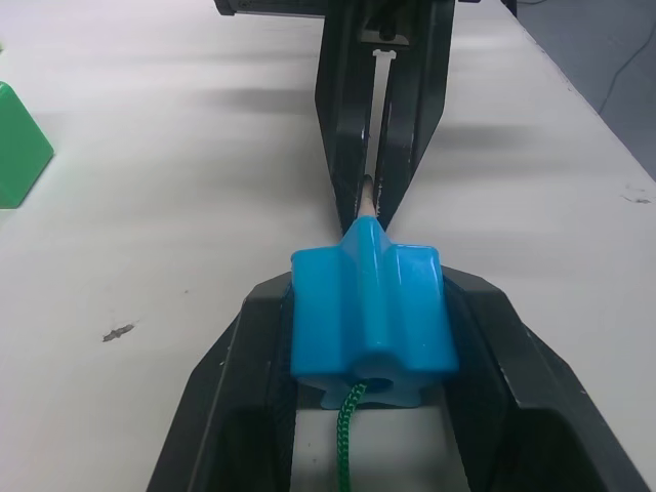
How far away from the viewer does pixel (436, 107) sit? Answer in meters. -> 0.110
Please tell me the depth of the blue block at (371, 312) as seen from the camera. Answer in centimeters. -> 7.2
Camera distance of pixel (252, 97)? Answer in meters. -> 0.170
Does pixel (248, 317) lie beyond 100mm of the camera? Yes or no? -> no
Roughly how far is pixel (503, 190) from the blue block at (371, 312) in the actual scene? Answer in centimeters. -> 8.3
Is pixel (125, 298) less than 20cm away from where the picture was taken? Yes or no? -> yes
